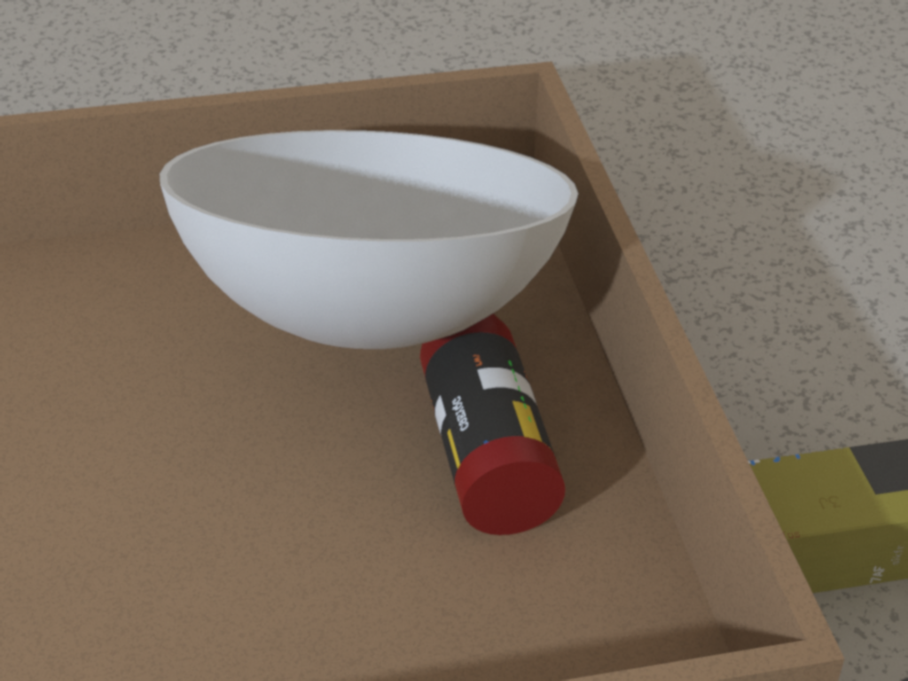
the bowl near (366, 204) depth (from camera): 730 mm
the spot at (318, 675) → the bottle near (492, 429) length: 124 mm
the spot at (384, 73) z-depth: 929 mm
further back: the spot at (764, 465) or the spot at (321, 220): the spot at (321, 220)
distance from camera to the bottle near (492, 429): 622 mm
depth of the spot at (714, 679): 494 mm
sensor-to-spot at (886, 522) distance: 595 mm
